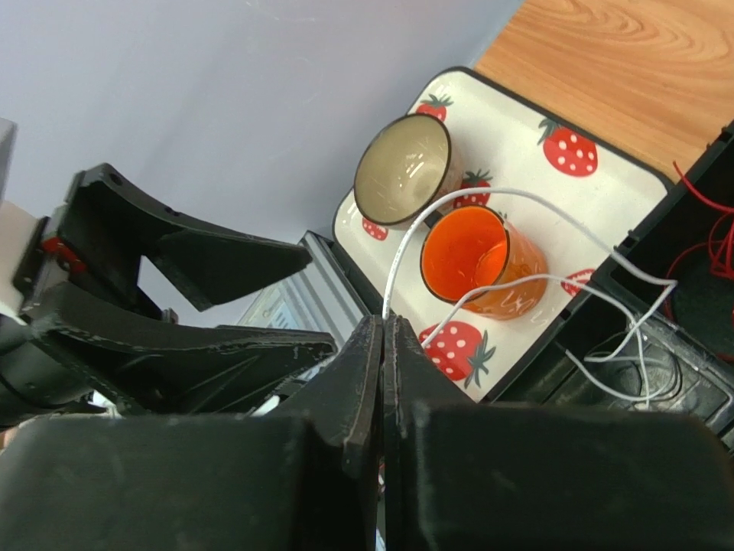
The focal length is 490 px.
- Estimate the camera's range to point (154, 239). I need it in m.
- 0.266m
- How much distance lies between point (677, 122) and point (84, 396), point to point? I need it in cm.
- 47.5cm
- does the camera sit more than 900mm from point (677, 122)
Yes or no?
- no
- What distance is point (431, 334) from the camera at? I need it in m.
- 0.513m
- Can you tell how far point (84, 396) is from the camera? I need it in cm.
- 23.6cm
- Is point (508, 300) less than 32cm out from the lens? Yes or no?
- no
